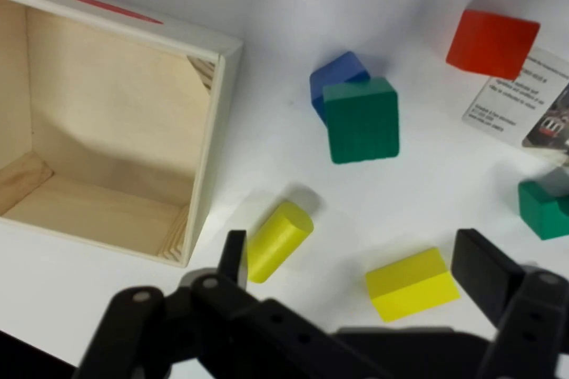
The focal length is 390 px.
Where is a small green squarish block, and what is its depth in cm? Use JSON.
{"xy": [362, 103], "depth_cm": 15.7}
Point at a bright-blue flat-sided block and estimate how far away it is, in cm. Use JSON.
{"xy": [345, 70], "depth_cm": 19.5}
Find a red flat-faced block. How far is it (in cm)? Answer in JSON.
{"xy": [493, 41], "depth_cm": 19.5}
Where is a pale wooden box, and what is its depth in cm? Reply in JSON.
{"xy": [92, 82], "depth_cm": 24.9}
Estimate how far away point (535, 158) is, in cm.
25.4
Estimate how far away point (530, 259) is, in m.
0.296
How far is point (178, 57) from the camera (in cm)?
23.6
